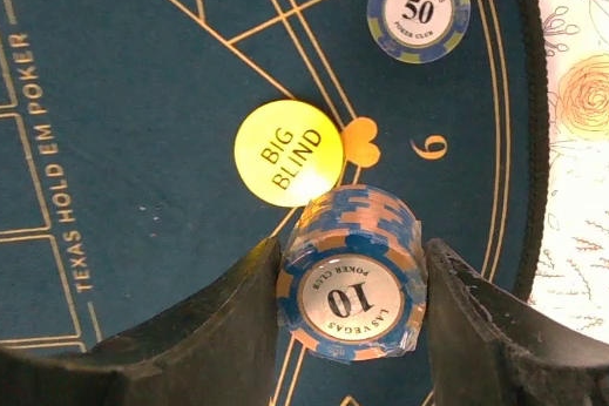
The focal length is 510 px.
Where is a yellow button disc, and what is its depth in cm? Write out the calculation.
Location: (289, 142)
Endpoints: (242, 179), (334, 125)
Size in the image = sqrt((334 - 242)**2 + (179 - 125)**2) = 107 px
Real size ~ 5.1 cm
Distance from the camera = focal length * real size / size in the image = 510 * 5.1 / 107 = 24.3 cm
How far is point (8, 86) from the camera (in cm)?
23.9
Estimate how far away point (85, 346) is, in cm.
27.7
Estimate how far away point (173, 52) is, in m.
0.23
